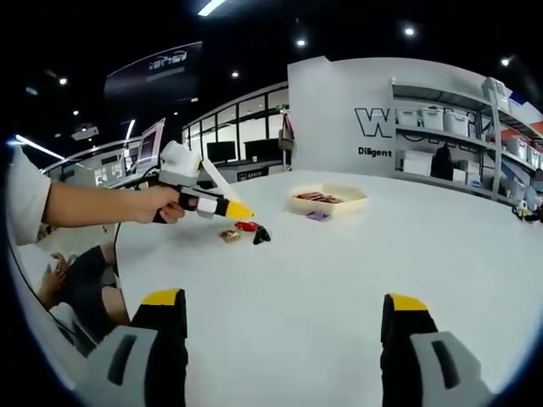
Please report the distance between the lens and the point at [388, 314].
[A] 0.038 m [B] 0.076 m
[B] 0.076 m

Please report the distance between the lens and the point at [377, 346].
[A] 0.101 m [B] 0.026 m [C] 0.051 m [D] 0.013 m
[A] 0.101 m

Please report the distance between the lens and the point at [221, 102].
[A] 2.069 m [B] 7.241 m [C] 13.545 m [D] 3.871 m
[D] 3.871 m

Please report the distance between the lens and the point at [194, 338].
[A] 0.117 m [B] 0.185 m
[A] 0.117 m

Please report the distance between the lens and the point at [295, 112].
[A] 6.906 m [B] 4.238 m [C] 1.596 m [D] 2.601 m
[D] 2.601 m

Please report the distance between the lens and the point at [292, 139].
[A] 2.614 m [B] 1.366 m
[A] 2.614 m

